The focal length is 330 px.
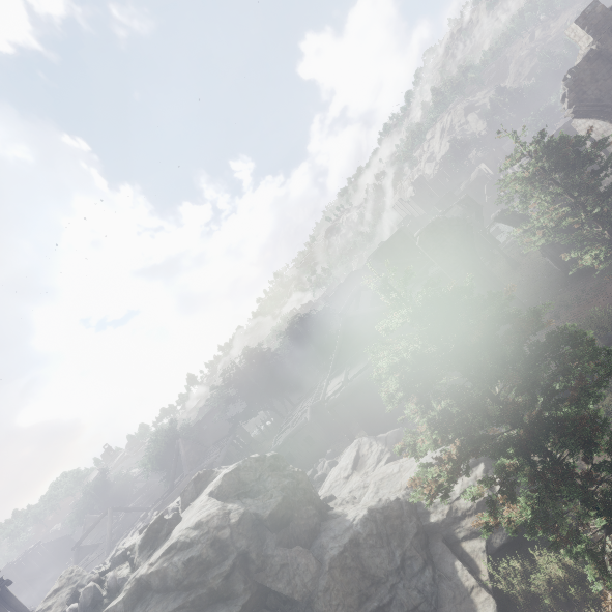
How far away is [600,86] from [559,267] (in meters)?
10.3

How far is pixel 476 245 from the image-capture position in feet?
128

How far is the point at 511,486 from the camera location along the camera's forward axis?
5383mm

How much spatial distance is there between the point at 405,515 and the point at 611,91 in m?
24.7

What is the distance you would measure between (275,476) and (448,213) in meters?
51.2

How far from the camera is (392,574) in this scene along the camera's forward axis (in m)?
9.29

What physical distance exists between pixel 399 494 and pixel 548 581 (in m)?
4.57

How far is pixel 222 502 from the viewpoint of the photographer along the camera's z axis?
10.3 meters

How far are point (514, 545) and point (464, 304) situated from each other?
7.93 meters

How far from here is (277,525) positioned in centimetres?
998

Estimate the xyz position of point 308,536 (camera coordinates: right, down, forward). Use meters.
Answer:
(0.08, 7.27, 10.66)

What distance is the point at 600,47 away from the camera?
17.8m

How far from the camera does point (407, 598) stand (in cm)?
874

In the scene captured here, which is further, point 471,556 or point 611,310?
point 611,310

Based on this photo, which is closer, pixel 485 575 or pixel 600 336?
pixel 485 575

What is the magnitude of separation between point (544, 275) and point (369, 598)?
945 inches

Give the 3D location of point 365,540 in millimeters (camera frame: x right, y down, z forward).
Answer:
(1728, 6777, 9780)

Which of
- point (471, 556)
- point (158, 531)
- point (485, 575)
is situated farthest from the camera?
point (158, 531)

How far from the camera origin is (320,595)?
8.65 meters

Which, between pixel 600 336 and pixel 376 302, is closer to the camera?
pixel 600 336

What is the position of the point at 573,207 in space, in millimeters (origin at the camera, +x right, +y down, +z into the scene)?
(10901, -4031, 13269)

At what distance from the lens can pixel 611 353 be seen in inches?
205

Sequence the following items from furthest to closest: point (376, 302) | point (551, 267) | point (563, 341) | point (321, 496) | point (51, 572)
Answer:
point (51, 572), point (376, 302), point (551, 267), point (321, 496), point (563, 341)
